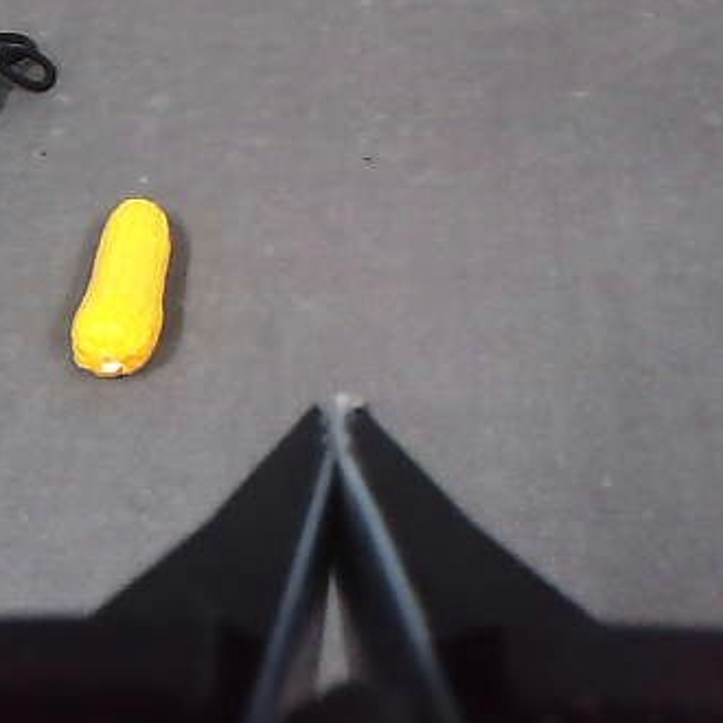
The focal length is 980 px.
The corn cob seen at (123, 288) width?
My estimate is 4.4 centimetres.

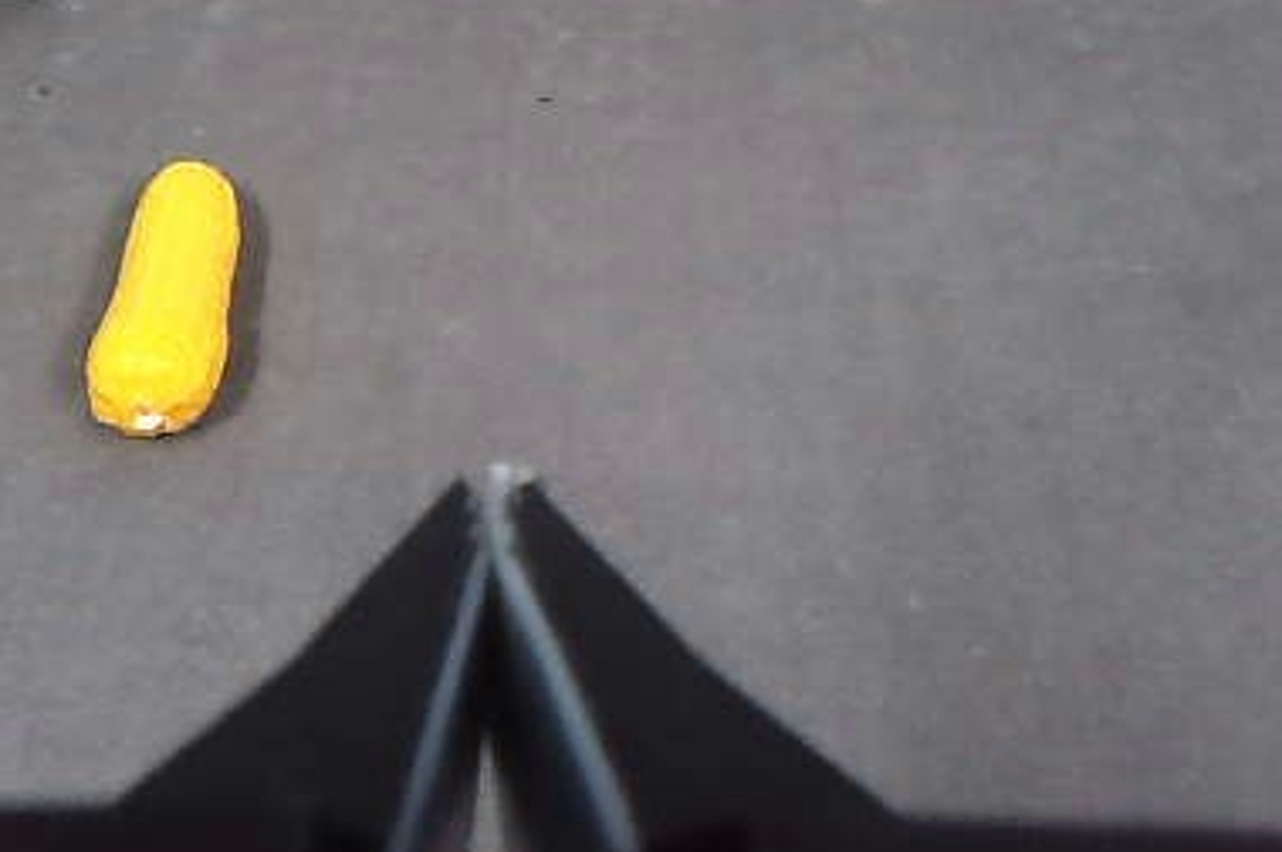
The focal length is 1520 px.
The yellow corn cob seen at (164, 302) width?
My estimate is 4.4 centimetres.

